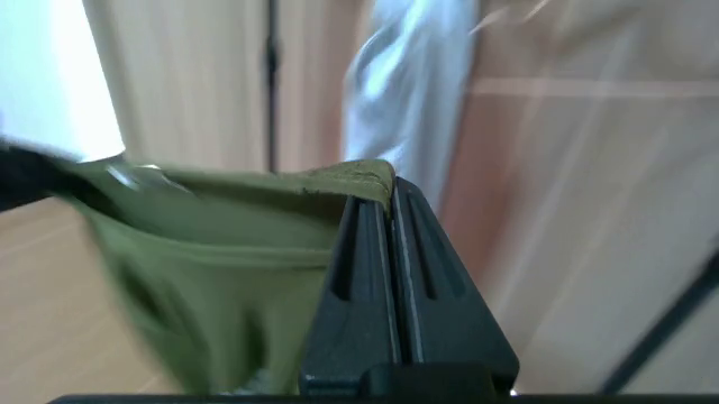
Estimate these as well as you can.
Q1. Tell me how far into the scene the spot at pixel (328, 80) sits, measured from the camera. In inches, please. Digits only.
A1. 28.1

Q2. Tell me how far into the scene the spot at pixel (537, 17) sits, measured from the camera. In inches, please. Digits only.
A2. 18.3

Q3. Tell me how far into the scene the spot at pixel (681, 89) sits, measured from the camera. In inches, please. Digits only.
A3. 16.9

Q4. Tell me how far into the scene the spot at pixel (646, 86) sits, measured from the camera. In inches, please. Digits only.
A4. 17.5

